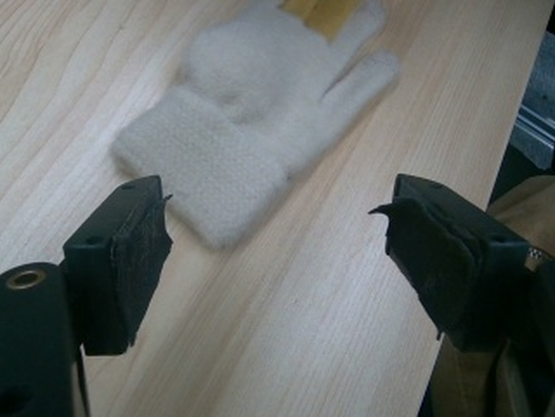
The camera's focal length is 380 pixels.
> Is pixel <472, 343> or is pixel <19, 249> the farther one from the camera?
Pixel <19, 249>
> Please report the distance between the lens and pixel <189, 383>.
15.9 cm
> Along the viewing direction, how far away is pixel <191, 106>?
18.0 cm
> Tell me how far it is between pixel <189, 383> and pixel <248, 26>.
17.7 cm
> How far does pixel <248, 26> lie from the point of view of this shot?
19.9 cm
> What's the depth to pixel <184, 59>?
18.4 cm
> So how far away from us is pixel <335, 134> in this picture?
21.3 cm
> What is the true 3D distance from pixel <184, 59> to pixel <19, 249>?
11.7 cm
